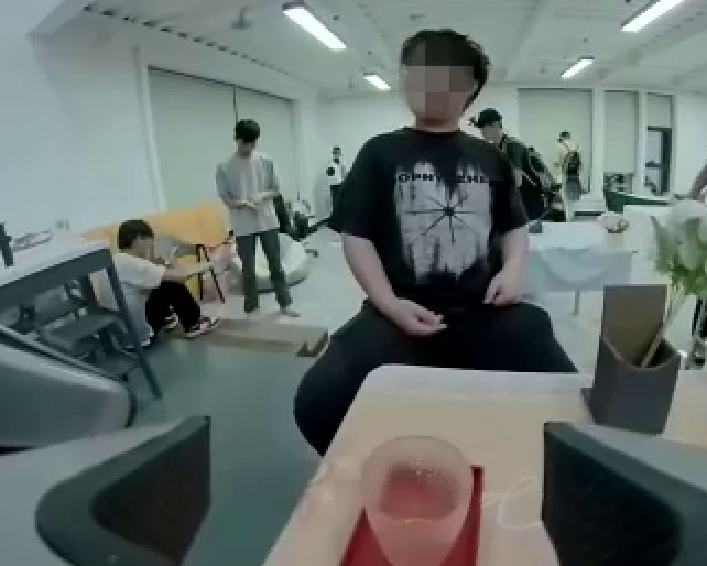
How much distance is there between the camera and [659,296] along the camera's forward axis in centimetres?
29.4

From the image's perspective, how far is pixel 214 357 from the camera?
1.849 m

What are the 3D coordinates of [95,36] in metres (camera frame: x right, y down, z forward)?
(-2.121, -1.926, 1.894)

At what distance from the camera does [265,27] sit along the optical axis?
8.851 ft

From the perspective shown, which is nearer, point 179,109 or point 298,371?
point 298,371

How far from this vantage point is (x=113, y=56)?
2.117m

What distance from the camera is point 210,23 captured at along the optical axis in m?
2.438

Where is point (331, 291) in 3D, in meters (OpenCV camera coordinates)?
(-0.201, 0.083, 3.025)

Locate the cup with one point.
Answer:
[419,503]

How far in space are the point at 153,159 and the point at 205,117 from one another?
0.922 m

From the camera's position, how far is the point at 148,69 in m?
2.499

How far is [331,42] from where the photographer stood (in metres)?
2.620

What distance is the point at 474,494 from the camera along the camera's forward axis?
0.273 metres

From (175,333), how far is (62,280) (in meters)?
1.190

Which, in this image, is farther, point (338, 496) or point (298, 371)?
point (298, 371)

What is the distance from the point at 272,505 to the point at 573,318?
2.090m

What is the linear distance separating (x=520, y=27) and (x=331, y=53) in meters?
2.259

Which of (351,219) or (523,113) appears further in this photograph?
(523,113)
